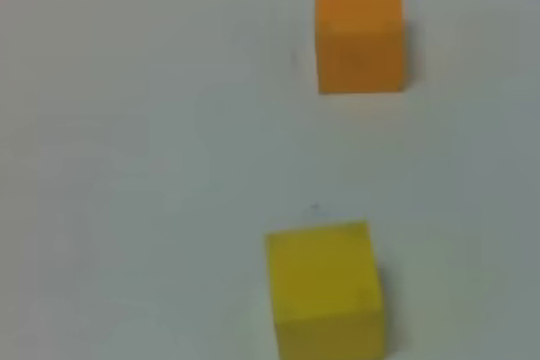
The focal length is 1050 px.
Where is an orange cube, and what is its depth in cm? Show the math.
Location: (357, 32)
Edges: (315, 32), (405, 32)
Size in the image = 405 - 315 = 90 px
Actual size ~ 4.0 cm
Distance from the camera = focal length * actual size / size in the image = 1050 * 4.0 / 90 = 46.7 cm
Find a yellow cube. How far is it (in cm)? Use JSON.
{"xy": [327, 295], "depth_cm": 38.2}
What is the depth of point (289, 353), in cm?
39.5
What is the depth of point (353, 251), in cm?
39.4
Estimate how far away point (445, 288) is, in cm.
43.5
